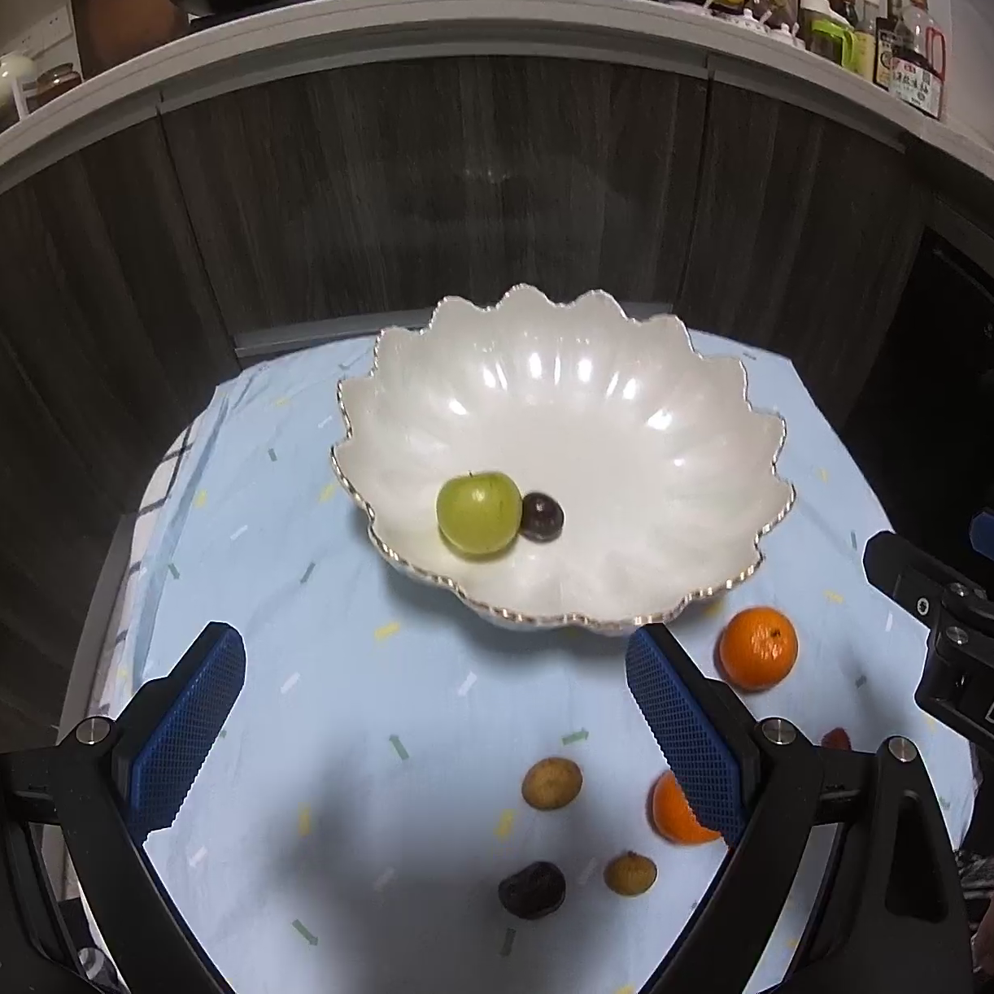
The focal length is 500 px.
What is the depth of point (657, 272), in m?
0.53
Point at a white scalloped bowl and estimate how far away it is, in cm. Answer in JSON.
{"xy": [601, 411], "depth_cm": 36.4}
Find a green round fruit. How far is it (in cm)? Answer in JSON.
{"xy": [479, 507], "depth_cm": 26.5}
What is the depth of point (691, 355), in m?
0.33
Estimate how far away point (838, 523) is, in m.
0.28
